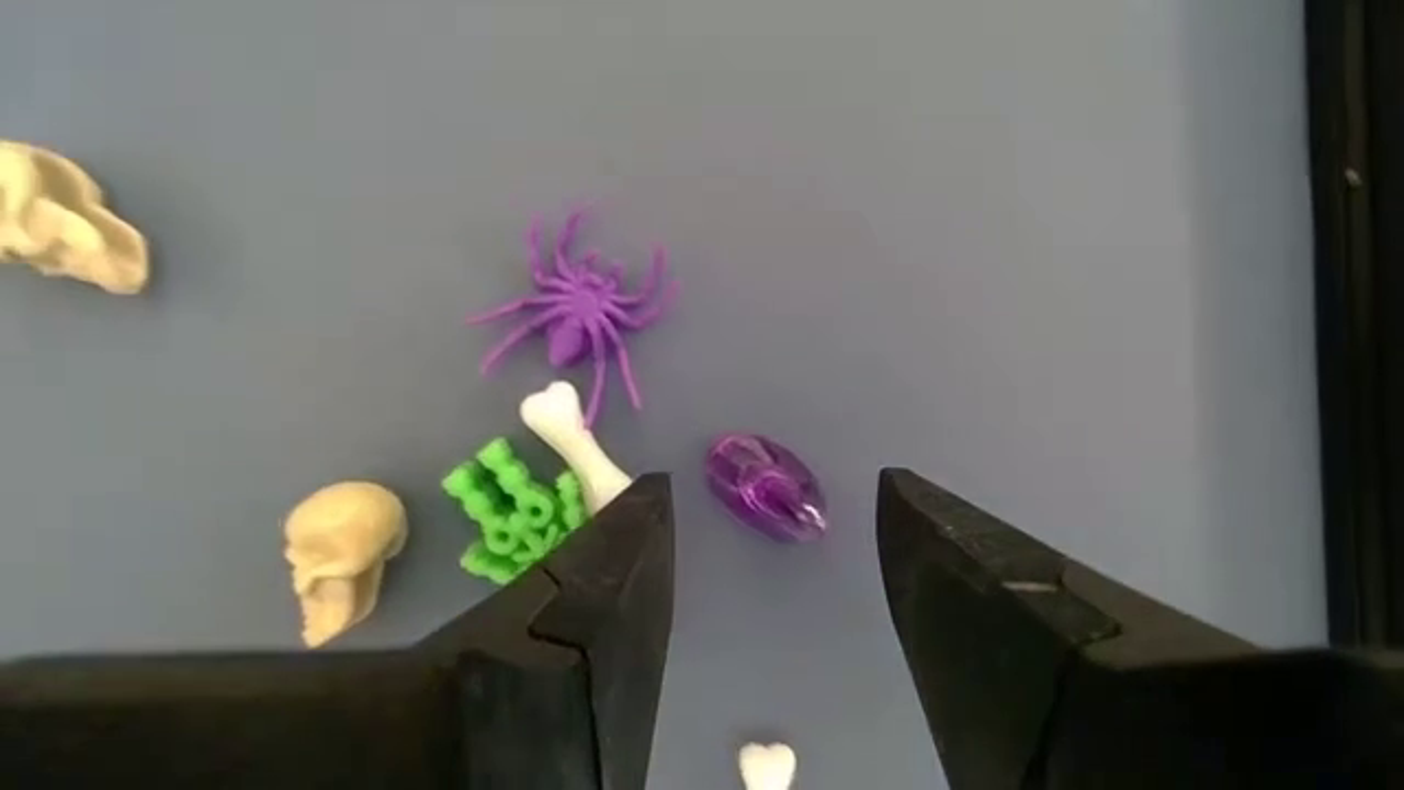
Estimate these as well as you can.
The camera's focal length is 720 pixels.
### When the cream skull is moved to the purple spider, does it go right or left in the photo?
right

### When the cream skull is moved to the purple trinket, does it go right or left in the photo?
right

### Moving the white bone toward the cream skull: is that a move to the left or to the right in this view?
left

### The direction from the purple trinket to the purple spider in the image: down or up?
up

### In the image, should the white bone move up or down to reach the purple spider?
up

